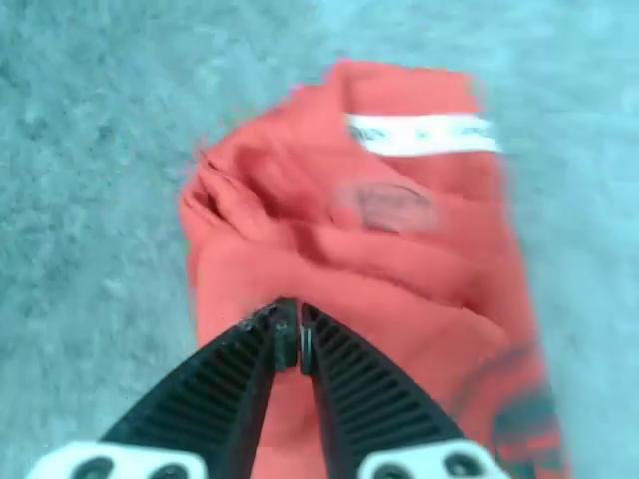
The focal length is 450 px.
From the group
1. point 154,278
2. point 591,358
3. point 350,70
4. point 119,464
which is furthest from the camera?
point 591,358

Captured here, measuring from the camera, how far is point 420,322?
0.142 m

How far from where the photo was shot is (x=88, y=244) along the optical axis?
5.65 inches

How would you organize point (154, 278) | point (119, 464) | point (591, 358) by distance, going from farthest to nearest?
point (591, 358) → point (154, 278) → point (119, 464)

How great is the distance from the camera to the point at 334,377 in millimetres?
101

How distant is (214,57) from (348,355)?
98mm

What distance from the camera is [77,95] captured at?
135 mm

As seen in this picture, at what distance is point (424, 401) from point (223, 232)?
69mm

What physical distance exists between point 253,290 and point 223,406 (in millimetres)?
45

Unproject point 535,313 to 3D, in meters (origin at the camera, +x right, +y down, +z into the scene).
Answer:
(0.079, 0.028, 0.174)

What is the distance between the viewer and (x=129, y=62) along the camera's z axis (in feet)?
0.445

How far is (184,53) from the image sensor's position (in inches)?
5.42

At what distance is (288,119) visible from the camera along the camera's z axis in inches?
4.86

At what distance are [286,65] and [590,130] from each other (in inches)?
4.39

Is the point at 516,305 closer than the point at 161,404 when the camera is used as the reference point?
No

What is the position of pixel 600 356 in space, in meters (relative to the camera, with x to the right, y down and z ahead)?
(0.110, 0.047, 0.183)

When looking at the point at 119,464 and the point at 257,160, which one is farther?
the point at 257,160

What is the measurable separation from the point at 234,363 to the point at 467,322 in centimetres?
7.9

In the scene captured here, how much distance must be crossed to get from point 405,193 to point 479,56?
6.0cm

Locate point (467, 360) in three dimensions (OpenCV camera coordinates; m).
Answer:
(0.046, 0.040, 0.151)

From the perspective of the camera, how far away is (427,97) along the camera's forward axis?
136mm

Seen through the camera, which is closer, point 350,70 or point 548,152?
point 350,70

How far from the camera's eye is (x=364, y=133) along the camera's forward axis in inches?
5.02
